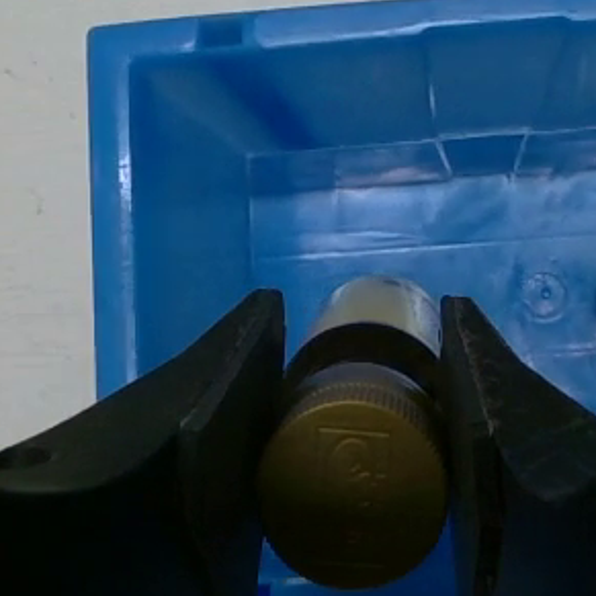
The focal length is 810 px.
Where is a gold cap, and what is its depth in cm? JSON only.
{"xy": [353, 476], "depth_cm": 10.6}
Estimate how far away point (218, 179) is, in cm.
28.0
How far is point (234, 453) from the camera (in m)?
0.10
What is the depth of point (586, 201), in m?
0.30
